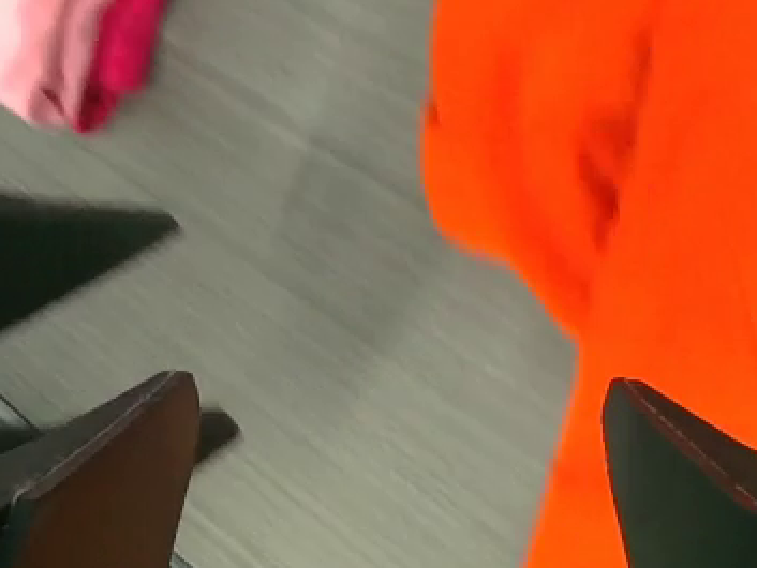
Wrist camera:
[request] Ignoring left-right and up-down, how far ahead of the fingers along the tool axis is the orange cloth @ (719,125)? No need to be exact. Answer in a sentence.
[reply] The forward distance from the fingertips along the gripper's pointing direction to the orange cloth @ (719,125) is 129 millimetres.
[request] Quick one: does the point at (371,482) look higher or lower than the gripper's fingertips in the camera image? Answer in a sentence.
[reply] In the camera image, the point at (371,482) appears lower than the gripper's fingertips.
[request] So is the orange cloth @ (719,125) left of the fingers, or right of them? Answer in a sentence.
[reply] In the photo, the orange cloth @ (719,125) is found to the right of the gripper.
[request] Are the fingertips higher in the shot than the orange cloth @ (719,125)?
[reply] No.
